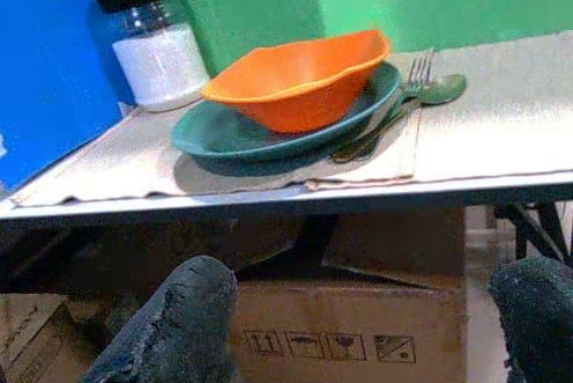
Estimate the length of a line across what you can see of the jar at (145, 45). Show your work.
Actual size ≈ 10.2 cm
Edges: (117, 55), (191, 31)
Size in pixels = √((191 − 117)² + (55 − 31)²) = 78 px
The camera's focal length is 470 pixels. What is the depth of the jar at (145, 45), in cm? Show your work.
Depth = focal length × actual size ÷ size in pixels = 470 × 10.2 ÷ 78 = 61.5 cm
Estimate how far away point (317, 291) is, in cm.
56.0
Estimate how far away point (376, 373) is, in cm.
62.6
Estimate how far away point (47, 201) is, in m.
0.48
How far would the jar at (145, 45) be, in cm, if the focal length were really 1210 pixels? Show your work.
Depth = focal length × actual size ÷ size in pixels = 1210 × 10.2 ÷ 78 = 158.2 cm
